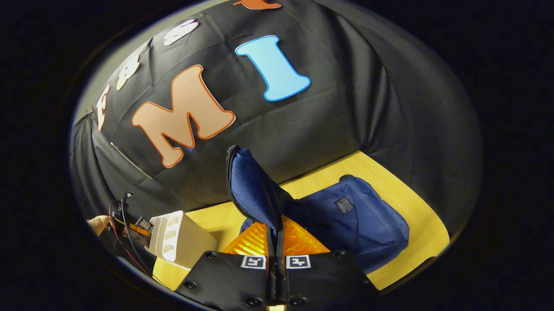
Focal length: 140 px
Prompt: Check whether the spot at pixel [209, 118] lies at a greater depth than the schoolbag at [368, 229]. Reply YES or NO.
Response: YES

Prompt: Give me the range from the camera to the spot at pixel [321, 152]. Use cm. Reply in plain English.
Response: The depth at the spot at pixel [321, 152] is 49.6 cm.

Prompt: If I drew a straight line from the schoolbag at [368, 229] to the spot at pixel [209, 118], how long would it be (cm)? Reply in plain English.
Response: The schoolbag at [368, 229] and the spot at pixel [209, 118] sit about 53.0 cm from each other.

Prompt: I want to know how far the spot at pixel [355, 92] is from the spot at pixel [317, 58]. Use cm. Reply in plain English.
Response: Between the spot at pixel [355, 92] and the spot at pixel [317, 58], the distance is 18.7 cm.

